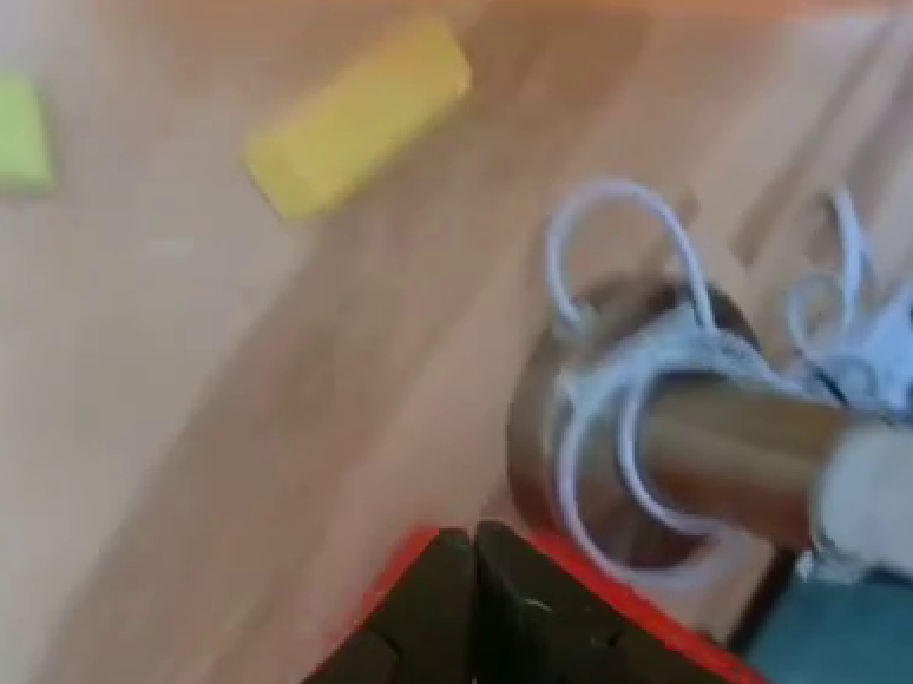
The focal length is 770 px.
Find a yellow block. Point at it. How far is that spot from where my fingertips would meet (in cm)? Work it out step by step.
Where the fingertips would meet: at (477, 554), depth ≈ 11.0 cm
Yellow block: at (314, 156), depth ≈ 17.9 cm
Ahead = object depth - fingertip depth = 17.9 - 11.0 = 6.9 cm
Right of the fingertips ≈ -3.2 cm
Down from the fingertips ≈ -8.1 cm
Distance = √(ahead² + right² + down²) = √(6.9² + (-3.2)² + (-8.1)²) = 11.1 cm
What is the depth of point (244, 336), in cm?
18.8
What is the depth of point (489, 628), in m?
0.084
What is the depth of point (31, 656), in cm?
17.6
